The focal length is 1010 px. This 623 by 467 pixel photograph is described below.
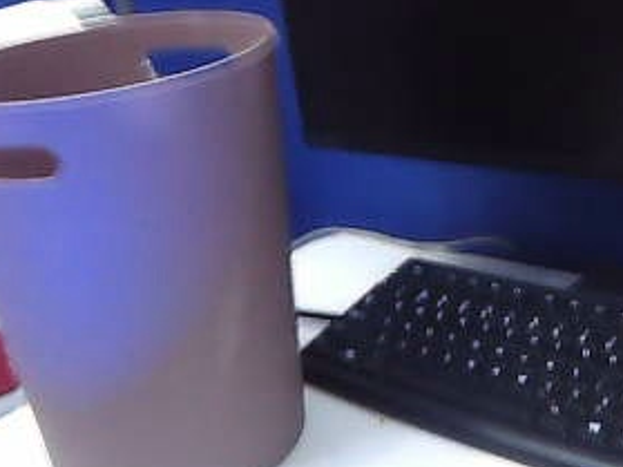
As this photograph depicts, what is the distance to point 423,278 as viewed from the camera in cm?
76.8

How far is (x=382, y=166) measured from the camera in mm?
942

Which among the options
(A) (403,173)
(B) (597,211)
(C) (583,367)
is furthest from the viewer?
(A) (403,173)

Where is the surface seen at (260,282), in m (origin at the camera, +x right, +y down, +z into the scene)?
(-0.029, 0.028, 0.572)

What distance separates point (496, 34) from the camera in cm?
63.6

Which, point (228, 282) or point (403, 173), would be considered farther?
point (403, 173)

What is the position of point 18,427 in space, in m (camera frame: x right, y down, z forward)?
(-0.205, 0.137, 0.714)

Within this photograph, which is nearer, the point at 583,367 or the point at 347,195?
the point at 583,367

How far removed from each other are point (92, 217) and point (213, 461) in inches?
6.64

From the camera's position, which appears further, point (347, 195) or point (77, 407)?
point (347, 195)

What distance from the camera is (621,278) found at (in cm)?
77.6

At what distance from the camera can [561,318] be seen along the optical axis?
678mm

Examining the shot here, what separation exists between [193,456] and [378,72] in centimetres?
29.5

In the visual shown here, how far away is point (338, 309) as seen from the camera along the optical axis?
815 mm

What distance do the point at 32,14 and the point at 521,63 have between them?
17.28 inches

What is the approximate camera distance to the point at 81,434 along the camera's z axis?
581mm

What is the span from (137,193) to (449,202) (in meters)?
0.445

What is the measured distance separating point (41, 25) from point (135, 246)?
39.3cm

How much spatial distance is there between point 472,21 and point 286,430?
0.281m

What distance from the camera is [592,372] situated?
0.621m

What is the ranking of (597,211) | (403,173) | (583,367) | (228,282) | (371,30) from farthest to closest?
(403,173), (597,211), (371,30), (583,367), (228,282)

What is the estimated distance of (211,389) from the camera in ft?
1.869

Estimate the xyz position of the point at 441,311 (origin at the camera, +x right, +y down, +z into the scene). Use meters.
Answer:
(0.093, 0.056, 0.721)
